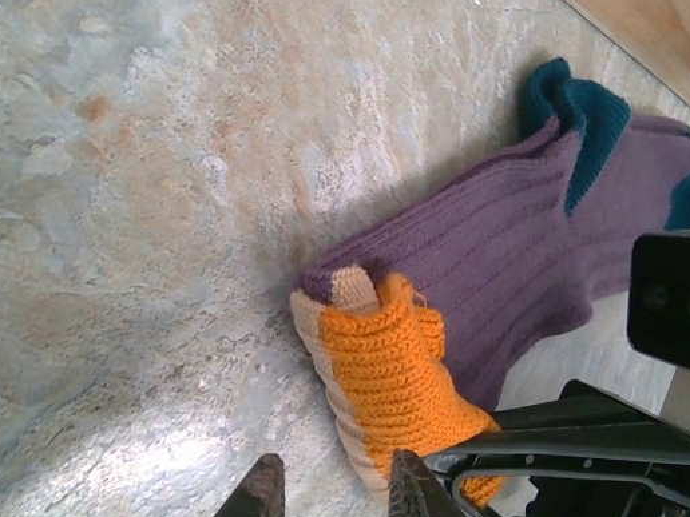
The purple ribbed sock at 534,278 lies ahead of the gripper tips, along the gripper axis, by 11.0 centimetres.
In the left-right direction, the purple ribbed sock at 534,278 is displaced from the claw by 7.5 centimetres right.
